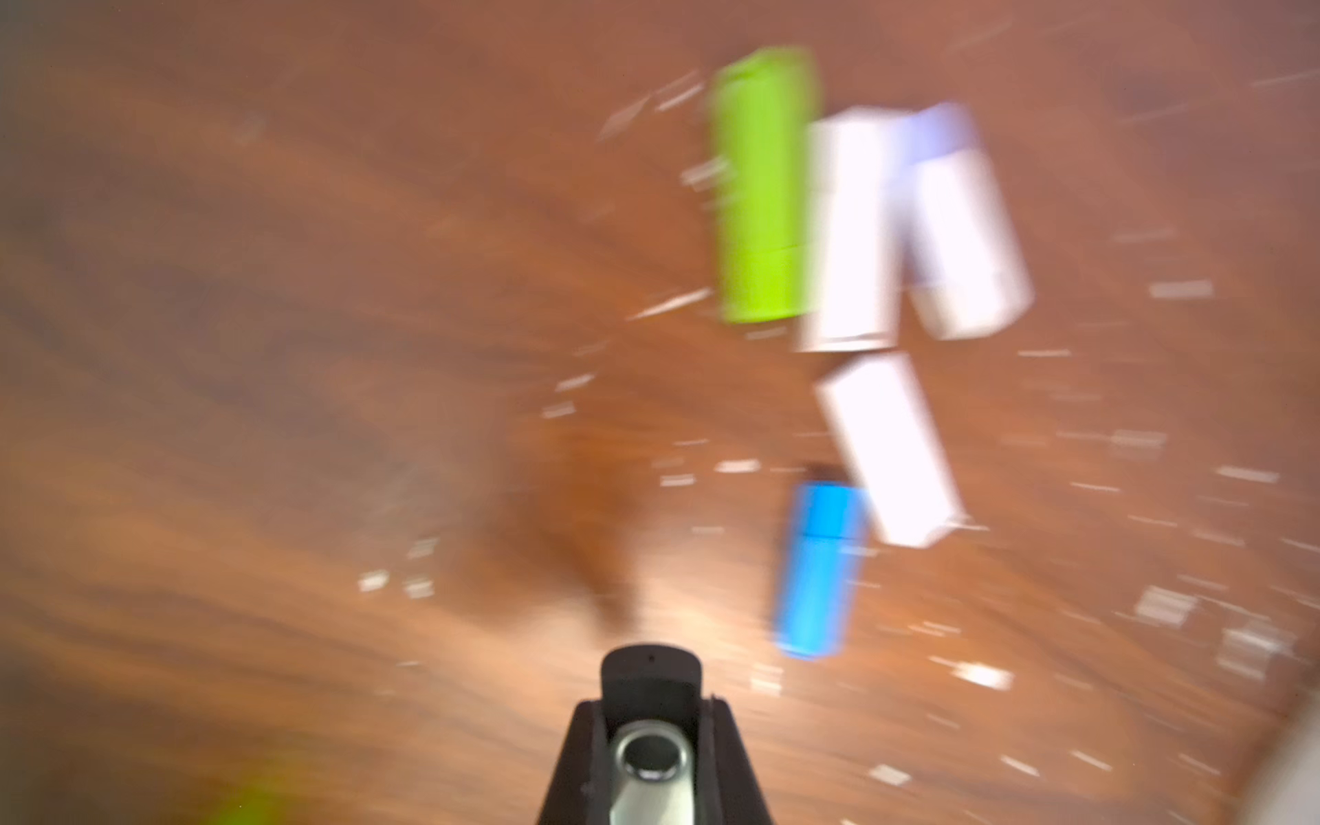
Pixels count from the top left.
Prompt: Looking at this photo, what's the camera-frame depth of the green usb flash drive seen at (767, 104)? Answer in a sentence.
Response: Looking through the camera, the green usb flash drive seen at (767, 104) is about 11.2 cm away.

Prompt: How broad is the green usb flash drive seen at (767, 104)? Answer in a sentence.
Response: To fit around the green usb flash drive seen at (767, 104), the fingers should spread 2.2 cm.

